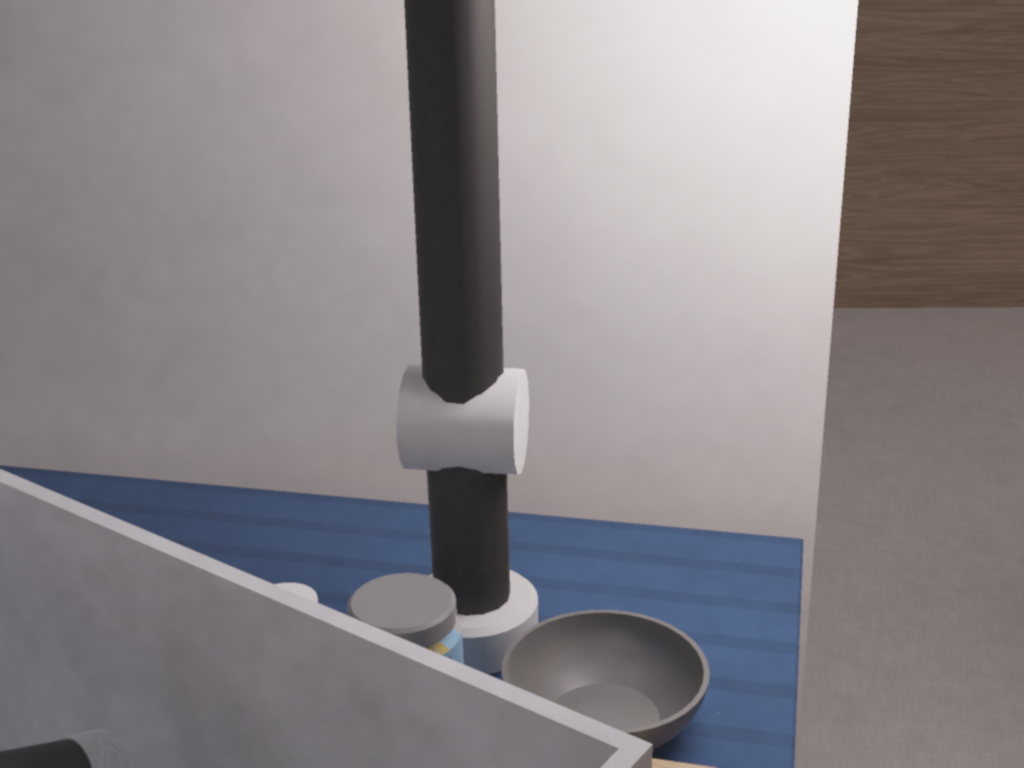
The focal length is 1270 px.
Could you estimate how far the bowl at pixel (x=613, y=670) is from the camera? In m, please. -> 0.757
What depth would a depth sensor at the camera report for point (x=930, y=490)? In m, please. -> 2.257
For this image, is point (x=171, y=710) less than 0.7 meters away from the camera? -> yes
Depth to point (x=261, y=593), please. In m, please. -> 0.453
